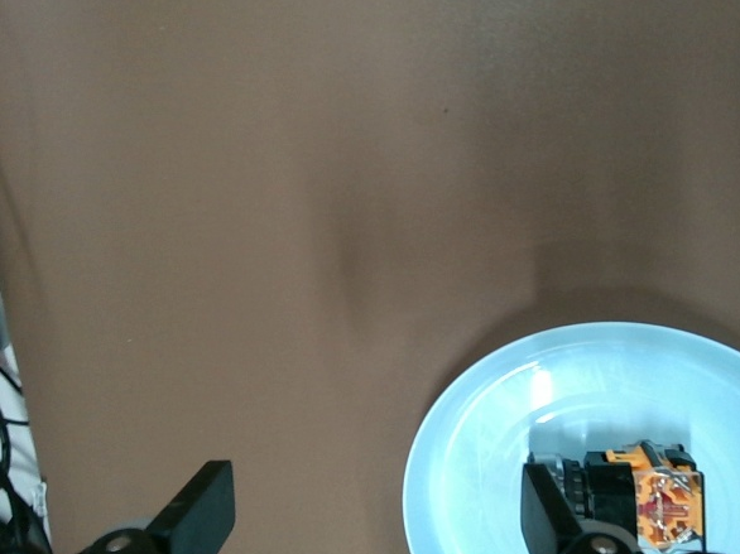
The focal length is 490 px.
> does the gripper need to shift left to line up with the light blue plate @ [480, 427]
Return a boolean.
False
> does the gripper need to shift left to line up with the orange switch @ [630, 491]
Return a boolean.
False
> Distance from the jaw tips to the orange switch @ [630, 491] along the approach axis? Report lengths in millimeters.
Roughly 29 millimeters
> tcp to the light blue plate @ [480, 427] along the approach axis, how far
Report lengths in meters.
Roughly 0.068 meters
